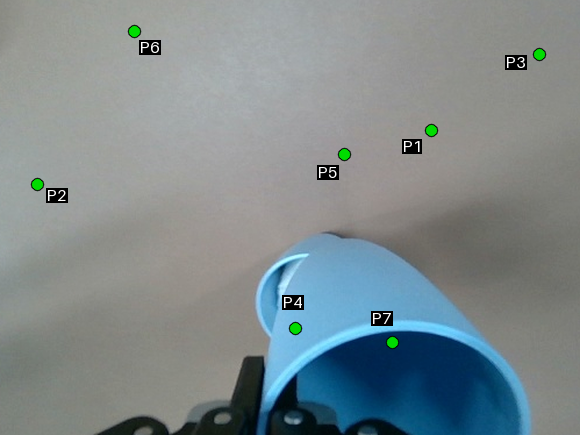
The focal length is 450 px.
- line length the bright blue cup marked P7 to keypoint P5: 0.217 metres
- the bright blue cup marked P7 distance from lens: 0.209 metres
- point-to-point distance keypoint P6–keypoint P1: 0.275 metres
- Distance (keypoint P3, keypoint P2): 0.472 metres
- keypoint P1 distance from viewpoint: 0.376 metres
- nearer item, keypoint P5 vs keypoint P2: keypoint P5
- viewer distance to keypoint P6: 0.403 metres
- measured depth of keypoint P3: 0.348 metres
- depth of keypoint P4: 0.136 metres
